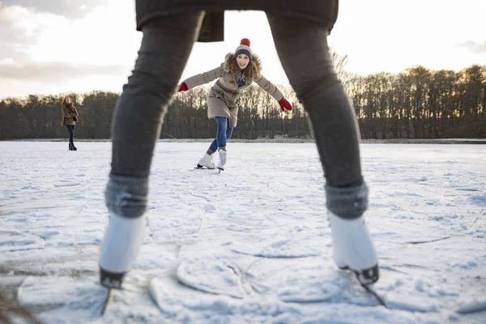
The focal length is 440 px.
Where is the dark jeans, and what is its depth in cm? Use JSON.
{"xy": [300, 76], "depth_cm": 138.8}
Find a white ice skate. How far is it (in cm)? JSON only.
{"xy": [120, 249], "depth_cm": 131.3}
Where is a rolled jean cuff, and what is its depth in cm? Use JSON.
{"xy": [126, 195], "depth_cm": 129.7}
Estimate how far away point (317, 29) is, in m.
1.371
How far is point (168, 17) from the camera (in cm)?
130.8
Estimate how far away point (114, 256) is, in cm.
131.1
